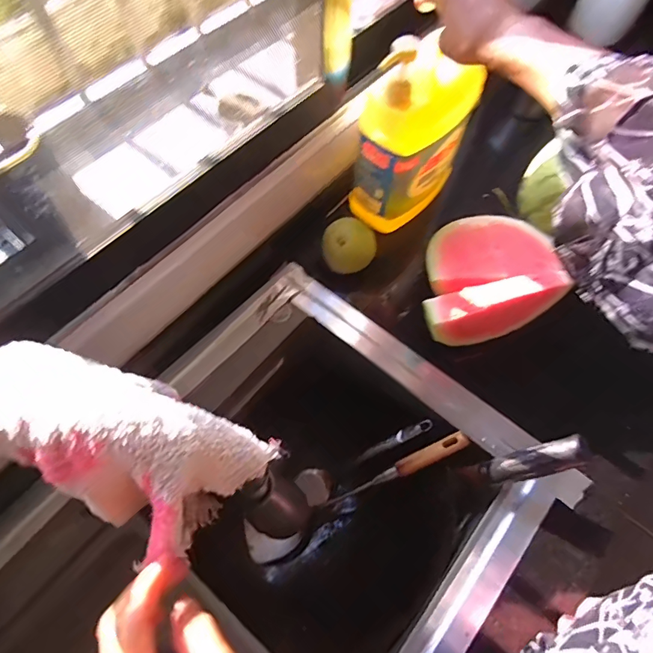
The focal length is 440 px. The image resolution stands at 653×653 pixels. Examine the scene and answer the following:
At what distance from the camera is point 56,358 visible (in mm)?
284

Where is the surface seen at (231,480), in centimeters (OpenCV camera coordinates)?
(-6.0, 9.7, 27.8)

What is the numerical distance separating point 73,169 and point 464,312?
1.902ft

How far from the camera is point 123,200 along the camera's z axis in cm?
58.9

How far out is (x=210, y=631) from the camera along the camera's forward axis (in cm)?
25.5

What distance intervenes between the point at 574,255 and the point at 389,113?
1.006ft

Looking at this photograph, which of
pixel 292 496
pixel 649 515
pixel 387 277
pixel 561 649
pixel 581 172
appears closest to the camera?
pixel 561 649

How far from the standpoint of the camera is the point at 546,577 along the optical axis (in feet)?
1.755

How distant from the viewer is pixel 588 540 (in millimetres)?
548

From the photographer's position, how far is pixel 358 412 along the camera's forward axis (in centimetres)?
68.3

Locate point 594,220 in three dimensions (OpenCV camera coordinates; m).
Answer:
(0.190, -0.075, 0.312)

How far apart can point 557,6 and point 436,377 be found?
3.720ft

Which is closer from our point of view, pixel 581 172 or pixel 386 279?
pixel 581 172

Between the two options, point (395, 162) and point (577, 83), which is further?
point (395, 162)

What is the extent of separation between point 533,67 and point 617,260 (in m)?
0.183

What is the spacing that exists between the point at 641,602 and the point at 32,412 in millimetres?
345

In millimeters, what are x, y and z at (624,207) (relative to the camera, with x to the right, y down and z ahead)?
(202, -81, 299)

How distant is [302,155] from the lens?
619mm

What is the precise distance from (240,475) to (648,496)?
0.569 meters

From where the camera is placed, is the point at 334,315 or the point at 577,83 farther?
the point at 334,315

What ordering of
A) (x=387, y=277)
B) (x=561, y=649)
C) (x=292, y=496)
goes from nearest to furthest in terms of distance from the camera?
(x=561, y=649) → (x=292, y=496) → (x=387, y=277)

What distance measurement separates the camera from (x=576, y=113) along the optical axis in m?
0.337

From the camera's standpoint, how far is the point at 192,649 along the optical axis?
0.247 meters
